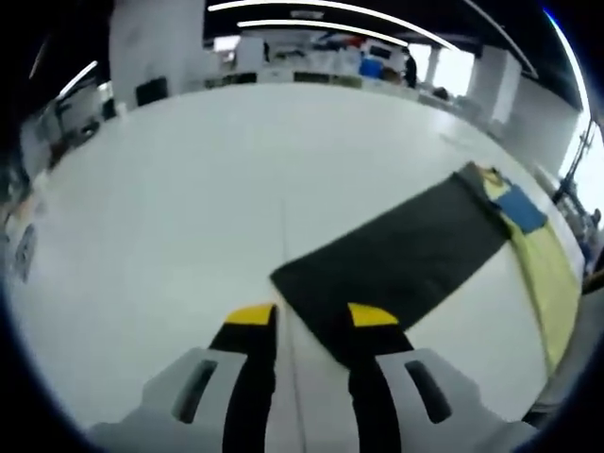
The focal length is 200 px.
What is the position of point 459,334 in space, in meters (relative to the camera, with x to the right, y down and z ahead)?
(0.122, 0.092, 0.109)

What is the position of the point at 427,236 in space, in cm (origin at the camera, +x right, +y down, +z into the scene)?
(11.9, 1.5, 17.7)

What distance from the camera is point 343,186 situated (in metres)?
0.223

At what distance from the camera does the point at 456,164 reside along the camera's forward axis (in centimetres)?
32.7

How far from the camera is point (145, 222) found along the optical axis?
6.39 inches

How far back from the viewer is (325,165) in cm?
25.1

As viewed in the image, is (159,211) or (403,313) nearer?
(403,313)

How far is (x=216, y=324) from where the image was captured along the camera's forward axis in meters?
0.111

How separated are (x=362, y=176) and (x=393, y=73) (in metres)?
2.551

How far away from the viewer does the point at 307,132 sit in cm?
32.5

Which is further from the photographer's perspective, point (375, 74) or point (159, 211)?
point (375, 74)

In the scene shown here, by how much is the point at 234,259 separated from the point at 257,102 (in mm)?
492

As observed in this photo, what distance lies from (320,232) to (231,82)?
288.4cm

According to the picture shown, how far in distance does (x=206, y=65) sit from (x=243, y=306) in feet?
8.171

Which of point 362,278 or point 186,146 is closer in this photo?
point 362,278

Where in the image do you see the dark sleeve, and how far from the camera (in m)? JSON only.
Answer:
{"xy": [401, 260], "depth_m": 0.156}

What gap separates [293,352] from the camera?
0.344 feet

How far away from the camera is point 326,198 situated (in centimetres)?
20.5
